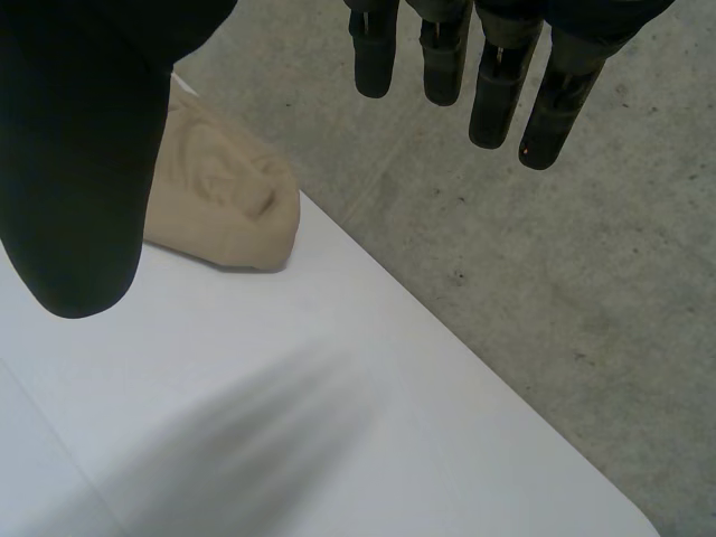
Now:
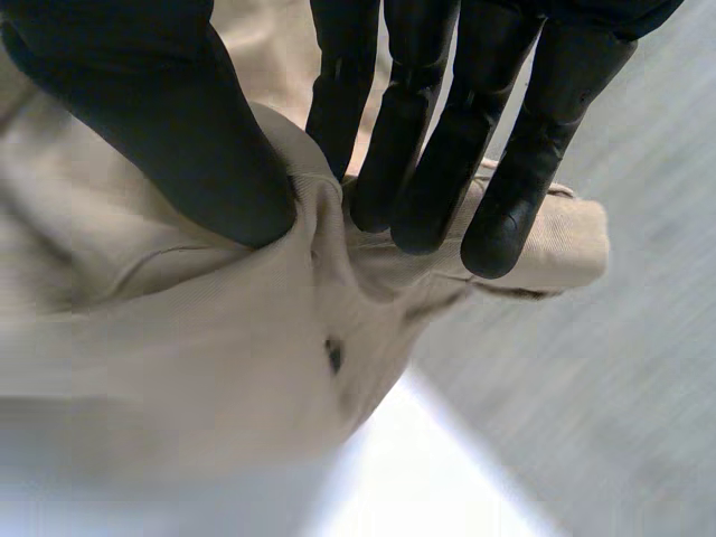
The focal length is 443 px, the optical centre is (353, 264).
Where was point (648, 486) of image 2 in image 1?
[594, 334]
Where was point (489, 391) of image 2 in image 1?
[455, 267]
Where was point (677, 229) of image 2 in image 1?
[626, 93]
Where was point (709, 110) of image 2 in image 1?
out of view
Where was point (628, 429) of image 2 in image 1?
[578, 287]
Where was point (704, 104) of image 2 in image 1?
out of view
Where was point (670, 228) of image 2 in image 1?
[620, 92]
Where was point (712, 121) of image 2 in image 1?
out of view
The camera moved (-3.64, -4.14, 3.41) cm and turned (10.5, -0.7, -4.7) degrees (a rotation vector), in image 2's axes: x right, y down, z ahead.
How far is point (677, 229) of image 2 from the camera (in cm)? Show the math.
Match in image 1: (626, 93)
Lens distortion: small
Without the rotation = (626, 93) rotated by (-10.5, 0.7, 4.7) degrees = (630, 202)
Parallax in x = 630 − 677 = -47 px
Pixels from centre = 630 − 353 = 277 px
Depth = (focal length × move right − pixels from centre × move ahead) ÷ parallax = (443 × (-3.64) − 277 × 3.41) ÷ (-47) = (-1612.52 − 944.57) ÷ (-47) = -2557.09 ÷ (-47) = 54.4 cm
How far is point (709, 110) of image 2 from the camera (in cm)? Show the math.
Match in image 1: out of view, so can't triangulate
Depth by eye ≈ 53.9 cm
